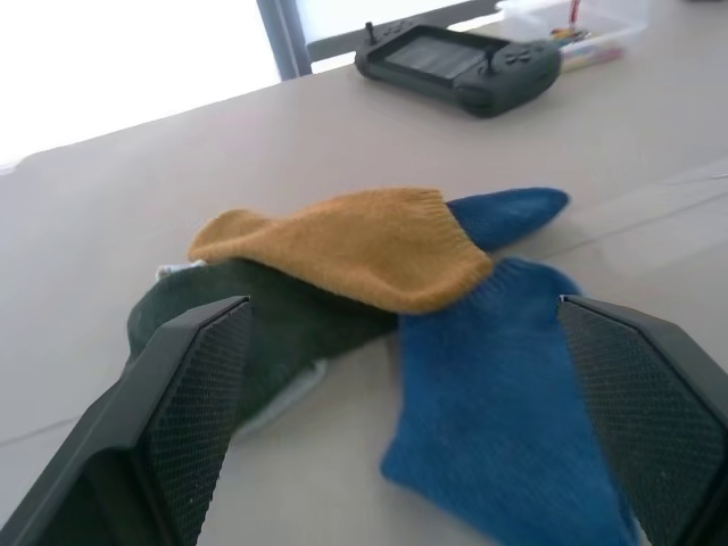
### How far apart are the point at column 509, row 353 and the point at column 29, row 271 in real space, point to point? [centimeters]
36.3 cm

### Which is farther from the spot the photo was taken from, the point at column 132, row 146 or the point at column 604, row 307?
the point at column 132, row 146

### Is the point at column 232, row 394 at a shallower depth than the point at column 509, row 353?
yes

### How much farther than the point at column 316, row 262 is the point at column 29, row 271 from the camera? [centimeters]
12.5 cm

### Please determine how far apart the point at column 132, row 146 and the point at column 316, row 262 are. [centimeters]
39.2 cm

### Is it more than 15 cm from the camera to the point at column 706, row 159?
yes

